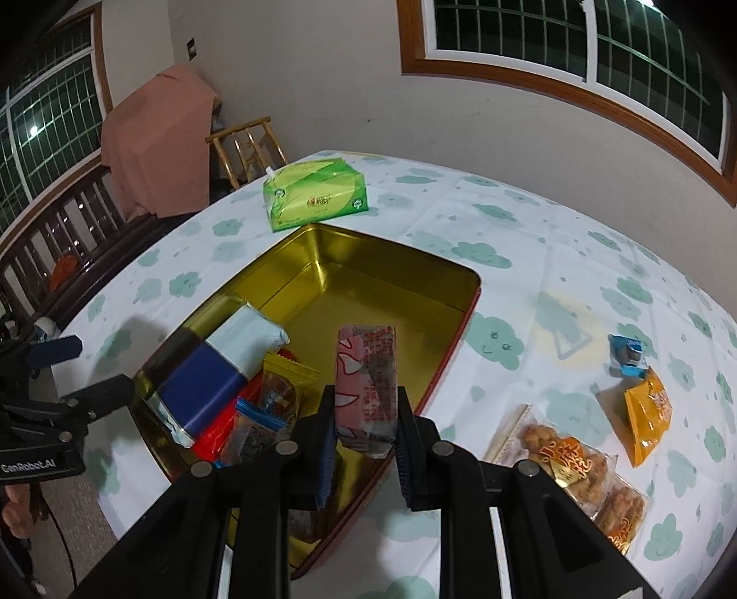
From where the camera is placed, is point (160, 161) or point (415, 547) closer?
point (415, 547)

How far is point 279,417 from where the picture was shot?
168 mm

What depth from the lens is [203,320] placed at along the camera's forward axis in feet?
0.668

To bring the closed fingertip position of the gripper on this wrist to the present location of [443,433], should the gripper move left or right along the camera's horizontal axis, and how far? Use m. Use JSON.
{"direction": "right", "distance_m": 0.053}

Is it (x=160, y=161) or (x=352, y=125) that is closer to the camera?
(x=352, y=125)

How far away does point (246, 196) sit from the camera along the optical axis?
1.540ft

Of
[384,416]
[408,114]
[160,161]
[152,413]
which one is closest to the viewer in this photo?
[384,416]

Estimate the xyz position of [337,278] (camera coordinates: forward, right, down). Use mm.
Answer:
(278, -25, -40)

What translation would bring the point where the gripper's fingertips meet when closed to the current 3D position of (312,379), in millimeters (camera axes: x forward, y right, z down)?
(57, -35, 4)

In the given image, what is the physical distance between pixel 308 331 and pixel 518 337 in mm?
183

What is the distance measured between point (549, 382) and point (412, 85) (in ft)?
4.081

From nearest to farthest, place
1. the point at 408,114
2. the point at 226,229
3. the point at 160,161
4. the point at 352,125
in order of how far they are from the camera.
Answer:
the point at 226,229 < the point at 408,114 < the point at 352,125 < the point at 160,161

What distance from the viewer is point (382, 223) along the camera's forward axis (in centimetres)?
34.8

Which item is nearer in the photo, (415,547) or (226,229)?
(415,547)

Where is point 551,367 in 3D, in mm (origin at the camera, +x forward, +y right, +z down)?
(195, 156, 41)

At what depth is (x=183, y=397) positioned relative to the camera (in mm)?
166

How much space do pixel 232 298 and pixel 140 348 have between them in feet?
0.470

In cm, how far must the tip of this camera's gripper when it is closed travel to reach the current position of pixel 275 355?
9.2

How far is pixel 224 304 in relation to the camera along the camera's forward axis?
217 millimetres

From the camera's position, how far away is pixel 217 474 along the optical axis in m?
0.066

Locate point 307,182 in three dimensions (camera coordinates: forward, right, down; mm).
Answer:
(335, -72, -177)

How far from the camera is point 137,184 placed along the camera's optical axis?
1331mm

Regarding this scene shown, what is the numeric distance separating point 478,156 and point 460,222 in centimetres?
87.4

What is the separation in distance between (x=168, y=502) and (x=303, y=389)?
0.443ft

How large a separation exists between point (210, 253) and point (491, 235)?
37.4 cm

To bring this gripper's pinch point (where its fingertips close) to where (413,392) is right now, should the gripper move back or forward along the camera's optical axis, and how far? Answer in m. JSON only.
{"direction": "forward", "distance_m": 0.066}

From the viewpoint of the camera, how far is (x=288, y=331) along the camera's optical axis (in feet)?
0.792
